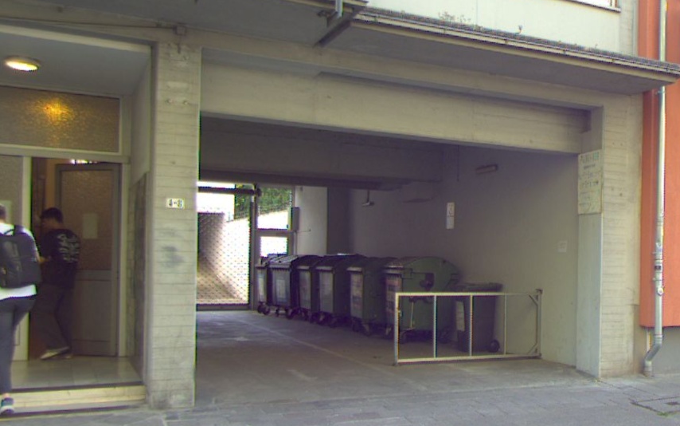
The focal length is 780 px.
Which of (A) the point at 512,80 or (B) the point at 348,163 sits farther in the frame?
(B) the point at 348,163

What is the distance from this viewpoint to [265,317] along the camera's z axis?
17.6m

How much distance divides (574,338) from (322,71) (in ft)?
15.0

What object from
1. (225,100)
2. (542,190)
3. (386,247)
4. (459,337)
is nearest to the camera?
(225,100)

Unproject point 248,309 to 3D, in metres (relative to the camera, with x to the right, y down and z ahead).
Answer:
(-2.10, 2.25, 19.64)

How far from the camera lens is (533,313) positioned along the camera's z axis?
11154 millimetres

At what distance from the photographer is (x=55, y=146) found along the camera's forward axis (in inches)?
398

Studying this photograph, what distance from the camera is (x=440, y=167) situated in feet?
47.9

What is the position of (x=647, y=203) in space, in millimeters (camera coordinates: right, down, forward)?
(3937, -139, 9611)

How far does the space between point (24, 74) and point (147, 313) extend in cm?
359

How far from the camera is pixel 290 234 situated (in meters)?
22.4

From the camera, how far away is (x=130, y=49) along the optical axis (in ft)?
27.4

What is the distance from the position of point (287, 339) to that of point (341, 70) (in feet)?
17.2

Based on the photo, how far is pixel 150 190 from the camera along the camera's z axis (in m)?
7.99

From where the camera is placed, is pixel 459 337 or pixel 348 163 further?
pixel 348 163

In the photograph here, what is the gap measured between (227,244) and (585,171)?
22.3 m

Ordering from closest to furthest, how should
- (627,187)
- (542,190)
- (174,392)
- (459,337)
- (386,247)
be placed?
(174,392)
(627,187)
(542,190)
(459,337)
(386,247)

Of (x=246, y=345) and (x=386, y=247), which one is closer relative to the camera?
(x=246, y=345)

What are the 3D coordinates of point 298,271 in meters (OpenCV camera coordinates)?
(-0.87, 1.28, 18.38)

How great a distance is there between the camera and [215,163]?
46.8 ft

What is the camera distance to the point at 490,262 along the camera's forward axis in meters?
12.6

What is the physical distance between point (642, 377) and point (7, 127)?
792cm

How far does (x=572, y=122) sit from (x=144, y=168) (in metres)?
5.32
